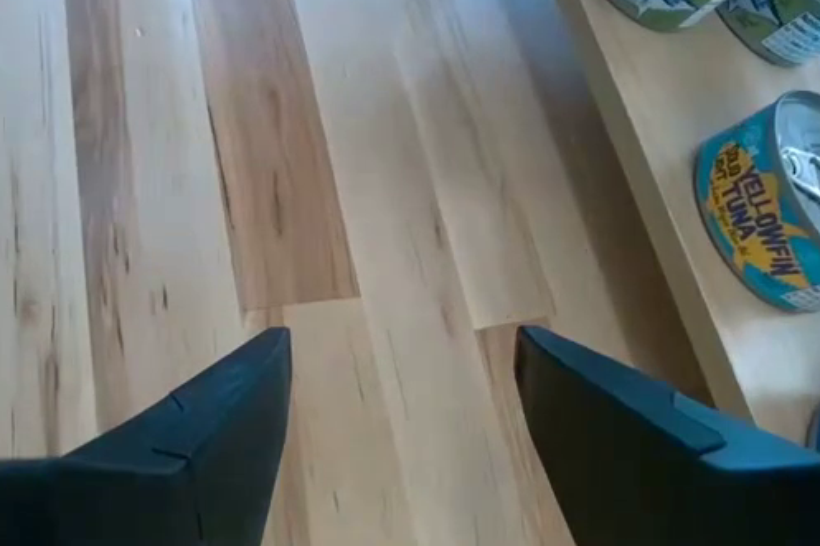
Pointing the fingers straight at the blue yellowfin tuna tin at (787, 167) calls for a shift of 144mm to the right and 18mm up.
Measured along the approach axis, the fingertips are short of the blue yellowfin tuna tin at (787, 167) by 96mm.
